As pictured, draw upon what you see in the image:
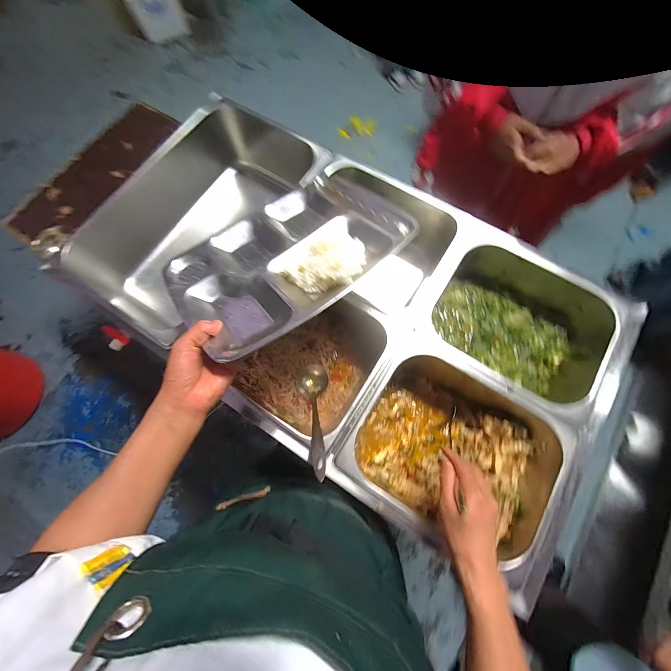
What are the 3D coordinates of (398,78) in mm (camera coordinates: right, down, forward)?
(423, -1727, 1919)

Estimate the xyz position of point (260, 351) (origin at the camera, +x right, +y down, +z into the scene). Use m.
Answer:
(-0.156, 0.034, 0.595)

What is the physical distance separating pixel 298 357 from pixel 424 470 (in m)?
0.336

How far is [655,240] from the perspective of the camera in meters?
1.447

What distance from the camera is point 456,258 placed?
0.552 meters

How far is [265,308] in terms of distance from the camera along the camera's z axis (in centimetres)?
38.4

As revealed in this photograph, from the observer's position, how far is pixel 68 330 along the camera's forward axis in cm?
145.5

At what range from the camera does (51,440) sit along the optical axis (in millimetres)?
1300

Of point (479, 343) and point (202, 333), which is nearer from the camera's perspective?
point (202, 333)

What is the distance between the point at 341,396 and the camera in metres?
0.614

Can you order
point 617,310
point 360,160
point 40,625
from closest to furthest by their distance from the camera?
point 40,625
point 617,310
point 360,160

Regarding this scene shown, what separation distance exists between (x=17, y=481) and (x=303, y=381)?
1.566 meters

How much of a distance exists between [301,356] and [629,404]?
1619mm

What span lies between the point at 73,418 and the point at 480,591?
5.638ft

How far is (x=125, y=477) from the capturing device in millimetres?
309

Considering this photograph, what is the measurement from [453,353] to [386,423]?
19.8 centimetres

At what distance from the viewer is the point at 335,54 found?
79.38 inches

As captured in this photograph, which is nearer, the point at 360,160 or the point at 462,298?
the point at 462,298

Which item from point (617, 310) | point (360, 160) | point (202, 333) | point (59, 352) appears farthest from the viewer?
point (360, 160)

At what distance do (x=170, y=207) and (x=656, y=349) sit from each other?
1928mm

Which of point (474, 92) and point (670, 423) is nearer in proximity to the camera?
point (474, 92)

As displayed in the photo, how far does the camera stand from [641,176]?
5.014ft

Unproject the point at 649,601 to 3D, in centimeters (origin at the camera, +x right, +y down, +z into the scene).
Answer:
(101.4, 85.8, 92.0)
